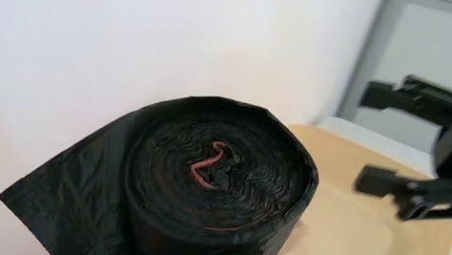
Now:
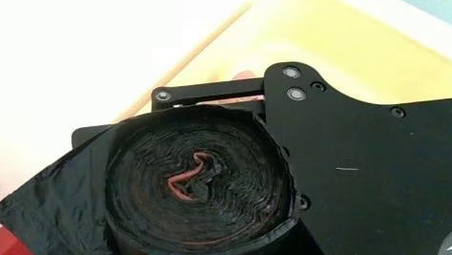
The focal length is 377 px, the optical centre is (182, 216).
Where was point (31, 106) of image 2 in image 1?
hidden
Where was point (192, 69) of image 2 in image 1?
hidden
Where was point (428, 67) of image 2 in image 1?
hidden
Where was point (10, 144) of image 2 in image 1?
hidden
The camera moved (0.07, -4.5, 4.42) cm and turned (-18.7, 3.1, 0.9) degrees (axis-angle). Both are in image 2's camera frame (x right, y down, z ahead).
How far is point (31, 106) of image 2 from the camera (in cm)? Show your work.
Same point in image 1: hidden, so can't triangulate
Depth ≈ 23.6 cm
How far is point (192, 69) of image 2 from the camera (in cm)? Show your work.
Same point in image 1: hidden, so can't triangulate
Depth ≈ 38.3 cm
